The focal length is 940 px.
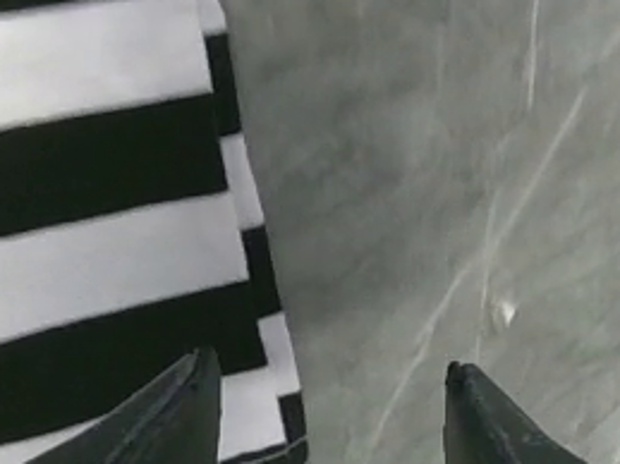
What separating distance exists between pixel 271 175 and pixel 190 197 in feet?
0.055

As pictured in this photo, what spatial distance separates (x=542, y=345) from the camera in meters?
0.225

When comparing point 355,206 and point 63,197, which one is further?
point 355,206

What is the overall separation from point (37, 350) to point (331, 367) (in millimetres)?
62

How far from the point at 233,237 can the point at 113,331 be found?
29 mm

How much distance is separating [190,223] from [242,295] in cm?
1.9

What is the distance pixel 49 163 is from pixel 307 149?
0.049m

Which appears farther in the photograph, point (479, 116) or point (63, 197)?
point (479, 116)

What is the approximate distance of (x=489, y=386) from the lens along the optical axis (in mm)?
130

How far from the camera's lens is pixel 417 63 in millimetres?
192

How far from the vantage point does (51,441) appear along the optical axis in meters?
0.185

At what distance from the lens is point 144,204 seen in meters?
0.179

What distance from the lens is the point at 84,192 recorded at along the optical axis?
0.174m

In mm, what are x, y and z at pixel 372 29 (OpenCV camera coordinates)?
(13, -40, 186)

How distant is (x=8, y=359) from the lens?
0.178 metres

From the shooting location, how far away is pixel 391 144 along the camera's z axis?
7.66 inches

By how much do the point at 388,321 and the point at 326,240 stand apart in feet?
0.083

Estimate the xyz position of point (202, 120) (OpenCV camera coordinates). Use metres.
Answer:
(-0.020, -0.021, 0.178)

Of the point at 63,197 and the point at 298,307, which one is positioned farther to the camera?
the point at 298,307

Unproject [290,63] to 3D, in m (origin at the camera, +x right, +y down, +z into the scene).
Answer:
(-0.003, -0.032, 0.182)

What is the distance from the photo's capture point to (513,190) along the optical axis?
0.209m
